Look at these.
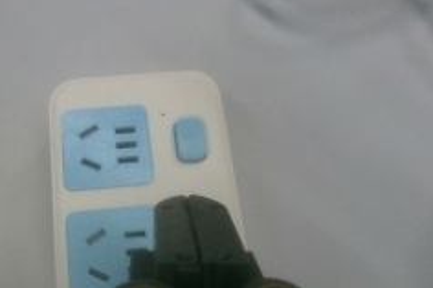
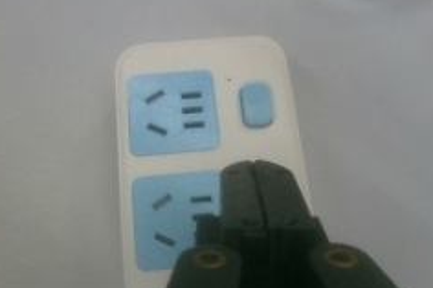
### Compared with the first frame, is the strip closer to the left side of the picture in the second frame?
No

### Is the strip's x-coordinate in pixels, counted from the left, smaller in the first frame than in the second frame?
Yes

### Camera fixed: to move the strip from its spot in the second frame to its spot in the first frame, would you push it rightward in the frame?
No

